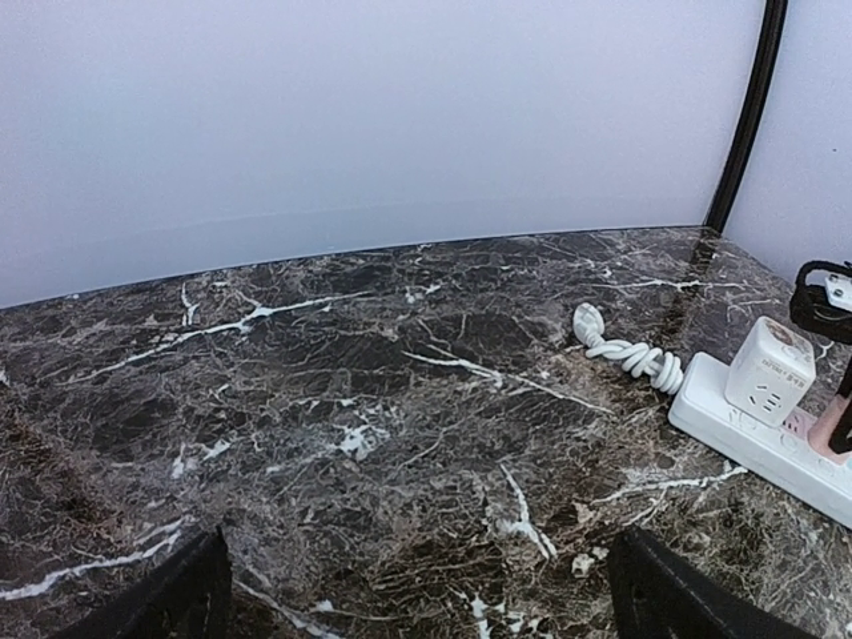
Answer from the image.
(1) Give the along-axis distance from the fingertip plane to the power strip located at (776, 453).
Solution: Something like 5.2in.
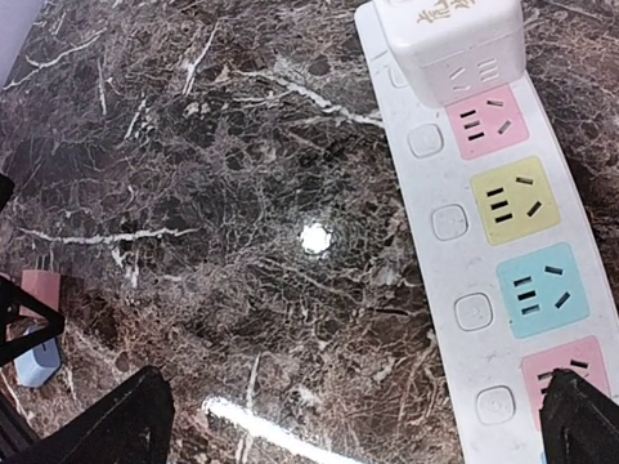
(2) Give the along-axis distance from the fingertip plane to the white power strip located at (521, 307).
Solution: Something like 2.7in.
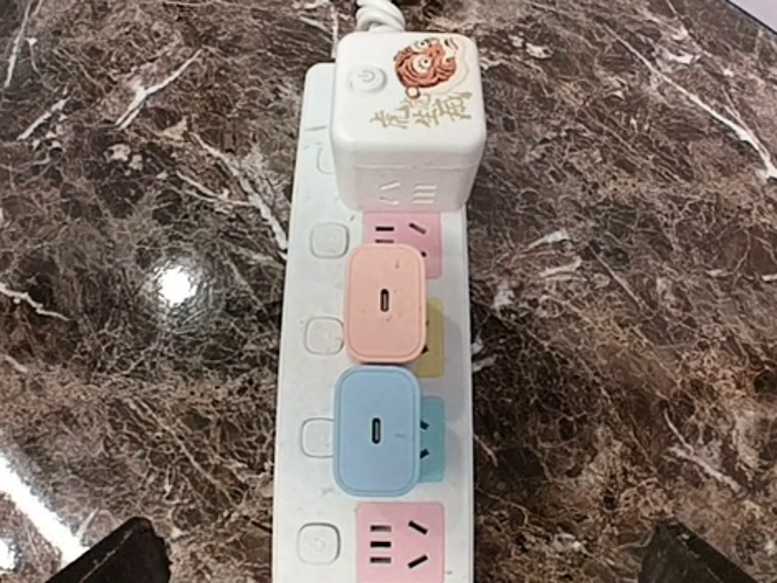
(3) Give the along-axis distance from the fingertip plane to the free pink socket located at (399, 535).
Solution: Something like 3.0in.
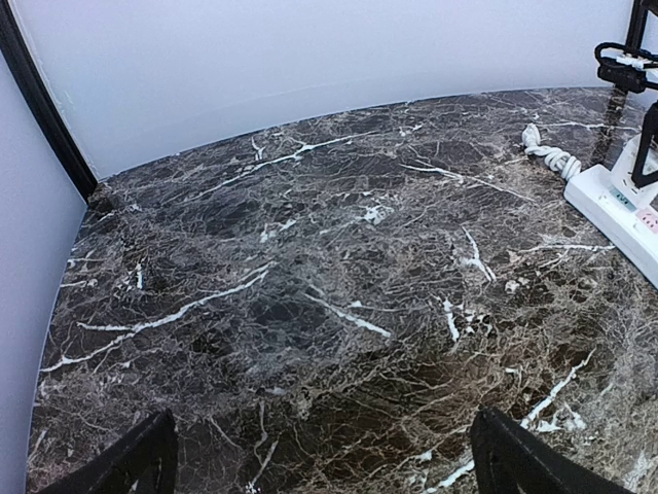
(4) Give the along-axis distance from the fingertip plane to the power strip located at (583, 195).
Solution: Something like 9.8in.
